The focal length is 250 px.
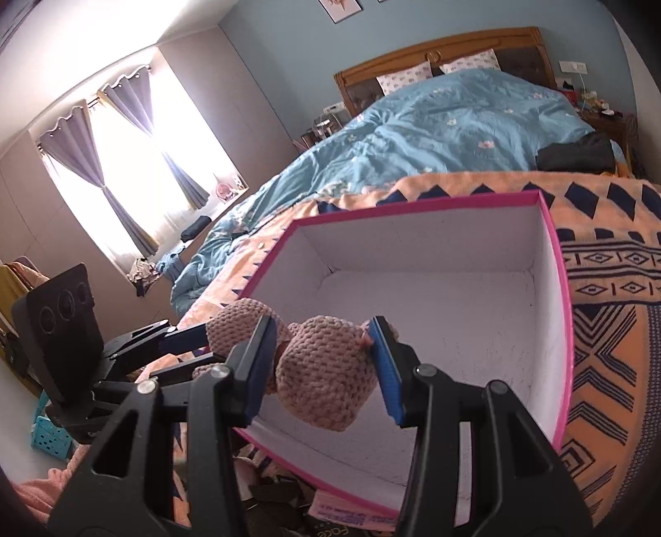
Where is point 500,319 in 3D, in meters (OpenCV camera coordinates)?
(0.179, 0.060, 0.200)

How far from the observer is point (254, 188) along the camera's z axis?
247.5 cm

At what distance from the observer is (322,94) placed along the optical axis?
83.26 inches

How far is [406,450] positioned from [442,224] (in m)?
0.21

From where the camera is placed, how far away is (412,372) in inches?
3.05

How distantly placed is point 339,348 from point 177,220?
2605mm

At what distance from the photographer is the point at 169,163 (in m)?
2.03

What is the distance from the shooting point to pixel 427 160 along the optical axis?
709 millimetres

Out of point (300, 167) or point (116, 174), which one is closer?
point (300, 167)

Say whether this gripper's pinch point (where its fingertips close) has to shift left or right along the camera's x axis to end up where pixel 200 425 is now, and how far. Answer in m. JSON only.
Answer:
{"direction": "left", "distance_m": 0.034}

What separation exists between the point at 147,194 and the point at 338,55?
7.105ft

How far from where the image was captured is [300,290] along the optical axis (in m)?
0.34

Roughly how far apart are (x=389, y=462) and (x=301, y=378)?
5.94 inches

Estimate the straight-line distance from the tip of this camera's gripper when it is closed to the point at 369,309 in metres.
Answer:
0.18

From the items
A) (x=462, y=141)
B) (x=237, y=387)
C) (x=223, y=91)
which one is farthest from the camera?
(x=223, y=91)

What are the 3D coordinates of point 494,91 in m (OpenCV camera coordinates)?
(0.942, -0.905, 0.900)

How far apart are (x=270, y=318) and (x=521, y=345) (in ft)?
0.73

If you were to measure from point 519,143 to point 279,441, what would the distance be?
94.2 centimetres

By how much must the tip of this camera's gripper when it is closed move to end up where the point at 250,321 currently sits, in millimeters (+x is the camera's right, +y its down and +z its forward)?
(-42, 0, 13)

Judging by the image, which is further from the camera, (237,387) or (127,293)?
(127,293)

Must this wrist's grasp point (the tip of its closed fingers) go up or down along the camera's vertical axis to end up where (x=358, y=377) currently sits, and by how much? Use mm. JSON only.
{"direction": "down", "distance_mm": 19}

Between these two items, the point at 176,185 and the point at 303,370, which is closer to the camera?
the point at 303,370

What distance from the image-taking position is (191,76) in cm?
178.1

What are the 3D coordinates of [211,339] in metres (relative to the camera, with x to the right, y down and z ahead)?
(-0.066, 0.049, 0.139)

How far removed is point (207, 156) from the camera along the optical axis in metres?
2.29

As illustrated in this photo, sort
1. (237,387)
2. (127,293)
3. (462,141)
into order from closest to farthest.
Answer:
(237,387) → (462,141) → (127,293)

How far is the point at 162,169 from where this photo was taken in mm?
2018
